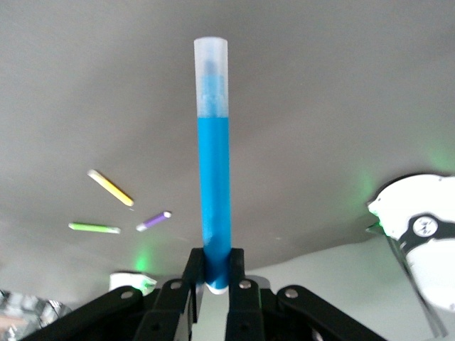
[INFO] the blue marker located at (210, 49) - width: 14 millimeters.
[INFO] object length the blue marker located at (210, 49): 129 millimeters.
